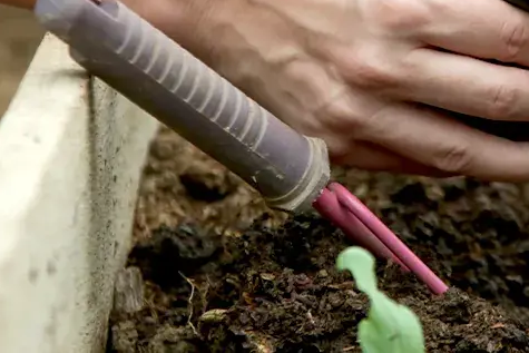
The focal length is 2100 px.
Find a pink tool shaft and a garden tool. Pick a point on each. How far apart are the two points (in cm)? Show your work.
Pink tool shaft: at (372, 233), depth: about 84.9 cm
Garden tool: at (213, 117), depth: about 80.0 cm
Offset in the image plane: about 7.9 cm
Depth offset = 84.9 - 80.0 = 4.9 cm
Total distance = sqrt(offset in the image plane^2 + depth offset^2) = sqrt(7.9^2 + 4.9^2) = 9.3 cm
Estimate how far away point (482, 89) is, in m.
0.832
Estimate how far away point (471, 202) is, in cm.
95.8
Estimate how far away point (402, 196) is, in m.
0.950
